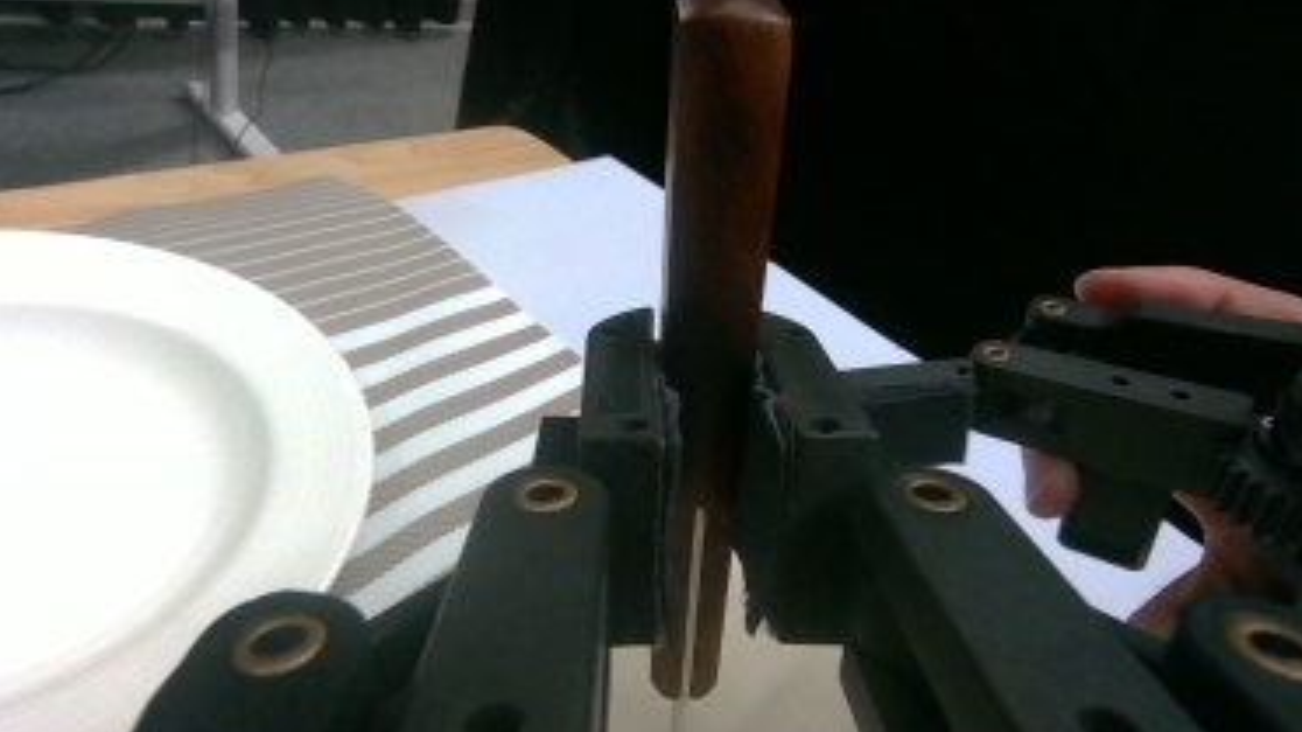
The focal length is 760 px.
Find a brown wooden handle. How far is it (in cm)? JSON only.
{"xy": [733, 26], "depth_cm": 7.2}
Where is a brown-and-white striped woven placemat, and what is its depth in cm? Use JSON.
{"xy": [460, 369], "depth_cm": 34.0}
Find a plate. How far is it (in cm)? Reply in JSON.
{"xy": [124, 422], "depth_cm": 25.8}
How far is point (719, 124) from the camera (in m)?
0.076
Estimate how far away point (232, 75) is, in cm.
160.7
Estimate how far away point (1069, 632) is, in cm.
5.2
